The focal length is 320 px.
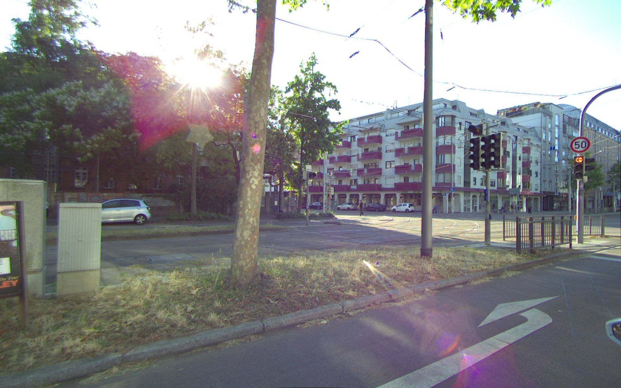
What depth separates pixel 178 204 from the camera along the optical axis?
85.8ft

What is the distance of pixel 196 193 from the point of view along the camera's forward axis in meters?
26.5

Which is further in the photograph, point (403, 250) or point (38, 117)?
point (38, 117)

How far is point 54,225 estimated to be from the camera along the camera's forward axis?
402cm

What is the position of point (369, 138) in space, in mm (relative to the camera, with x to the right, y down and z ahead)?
(10228, -9907, 57234)

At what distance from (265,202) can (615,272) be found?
86.9 ft

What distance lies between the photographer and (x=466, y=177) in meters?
53.1

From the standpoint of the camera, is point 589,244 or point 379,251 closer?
point 379,251

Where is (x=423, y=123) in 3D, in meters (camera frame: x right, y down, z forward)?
(2.49, -1.58, 7.17)

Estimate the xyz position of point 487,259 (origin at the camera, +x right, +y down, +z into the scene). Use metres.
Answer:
(3.86, 1.34, 7.05)

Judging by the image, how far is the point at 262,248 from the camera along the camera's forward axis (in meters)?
9.79

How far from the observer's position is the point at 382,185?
5652cm

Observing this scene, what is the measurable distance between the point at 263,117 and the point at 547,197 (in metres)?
90.6

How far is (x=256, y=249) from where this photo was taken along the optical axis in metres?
9.52

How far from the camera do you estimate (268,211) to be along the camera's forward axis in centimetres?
3160

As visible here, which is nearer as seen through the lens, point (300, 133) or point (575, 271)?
point (575, 271)

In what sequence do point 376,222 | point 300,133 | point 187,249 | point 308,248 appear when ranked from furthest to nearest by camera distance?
point 300,133 > point 376,222 > point 187,249 > point 308,248

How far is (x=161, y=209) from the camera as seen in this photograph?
2544 centimetres

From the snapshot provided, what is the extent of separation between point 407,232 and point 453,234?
6.46ft

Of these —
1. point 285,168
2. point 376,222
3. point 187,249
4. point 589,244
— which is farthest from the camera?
point 285,168

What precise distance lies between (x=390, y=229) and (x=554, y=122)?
84.1 m

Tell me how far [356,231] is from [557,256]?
26.8 ft

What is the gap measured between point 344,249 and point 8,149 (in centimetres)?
2453
